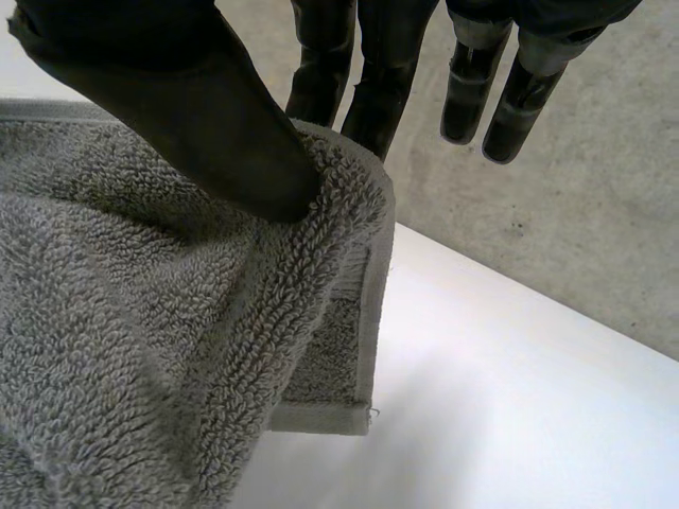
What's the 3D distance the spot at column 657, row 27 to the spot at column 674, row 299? 334 mm
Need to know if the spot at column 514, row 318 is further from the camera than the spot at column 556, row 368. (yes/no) yes
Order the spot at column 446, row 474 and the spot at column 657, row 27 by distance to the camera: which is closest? the spot at column 446, row 474
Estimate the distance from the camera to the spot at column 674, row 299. 528 mm
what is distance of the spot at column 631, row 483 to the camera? 323 mm
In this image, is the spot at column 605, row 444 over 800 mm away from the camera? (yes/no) no
